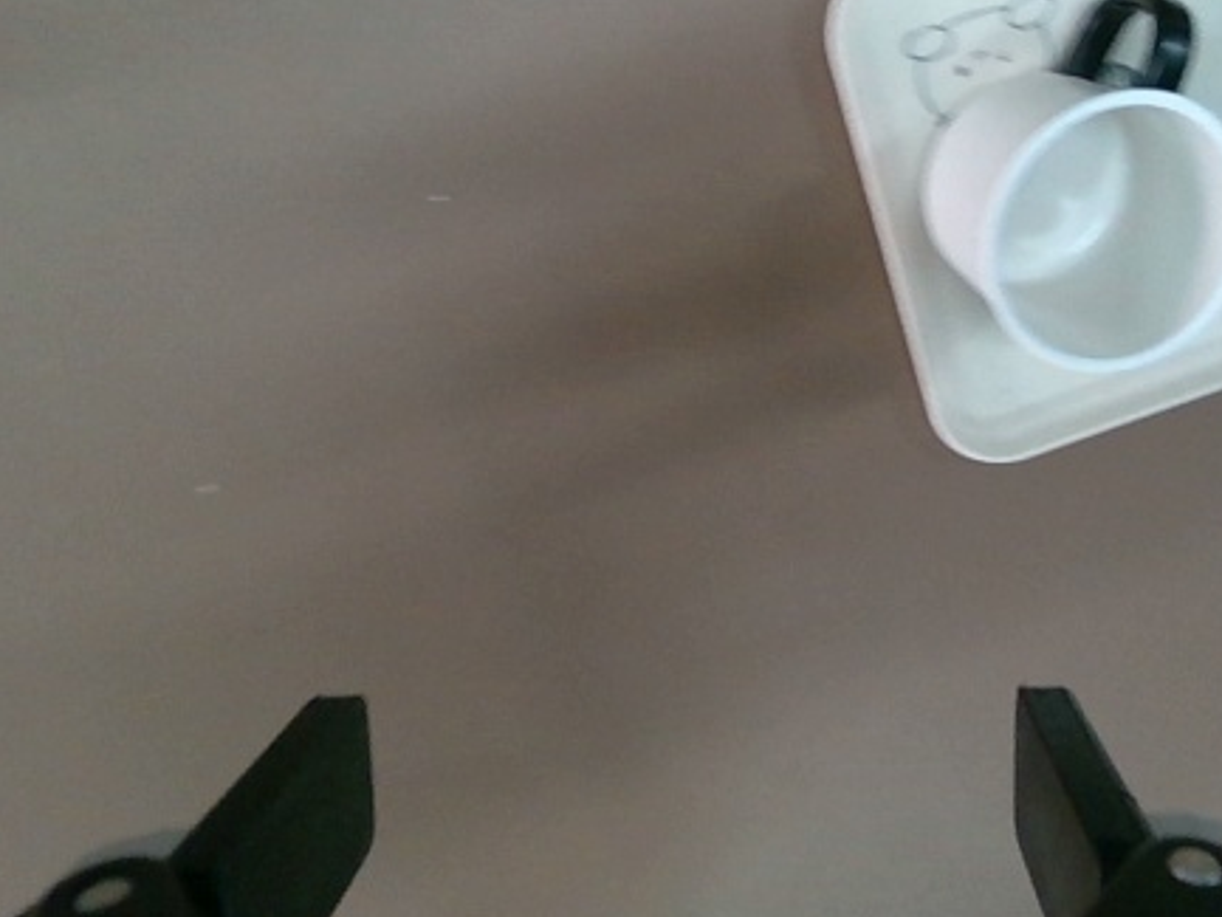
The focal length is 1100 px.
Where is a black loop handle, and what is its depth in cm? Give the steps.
Location: (1169, 52)
Endpoints: (1084, 26), (1188, 51)
Apparent size = √((1188 − 1084)² + (51 − 26)²) = 107 px
True size ≈ 3.9 cm
Depth = focal length × true size ÷ apparent size = 1100 × 3.9 ÷ 107 = 40.1 cm
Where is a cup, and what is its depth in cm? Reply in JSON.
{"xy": [1087, 204], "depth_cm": 44.5}
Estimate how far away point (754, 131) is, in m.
0.412
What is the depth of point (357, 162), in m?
0.392
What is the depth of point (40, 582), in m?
0.420
